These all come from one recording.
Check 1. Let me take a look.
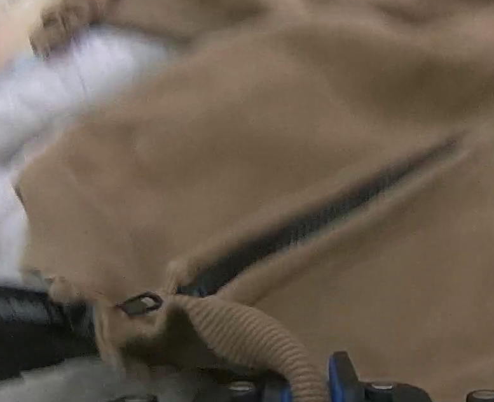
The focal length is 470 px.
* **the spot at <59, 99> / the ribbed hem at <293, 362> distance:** 421mm
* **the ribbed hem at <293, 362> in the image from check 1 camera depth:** 107mm
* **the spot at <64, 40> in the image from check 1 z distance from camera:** 451mm
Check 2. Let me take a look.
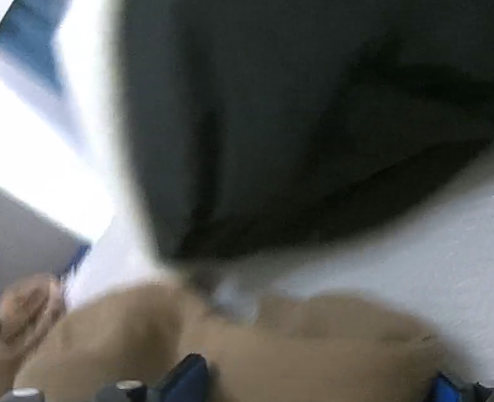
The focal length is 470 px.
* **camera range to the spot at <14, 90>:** 1973mm
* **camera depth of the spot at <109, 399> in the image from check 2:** 85mm
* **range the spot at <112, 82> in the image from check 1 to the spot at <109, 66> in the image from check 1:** 16mm
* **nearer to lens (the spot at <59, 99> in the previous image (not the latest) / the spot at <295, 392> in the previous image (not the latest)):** the spot at <295, 392> in the previous image (not the latest)
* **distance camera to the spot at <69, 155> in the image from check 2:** 1876mm
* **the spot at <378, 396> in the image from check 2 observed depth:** 103mm
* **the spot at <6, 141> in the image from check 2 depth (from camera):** 1714mm
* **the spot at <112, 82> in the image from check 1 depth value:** 466mm
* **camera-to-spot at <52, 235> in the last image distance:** 1541mm
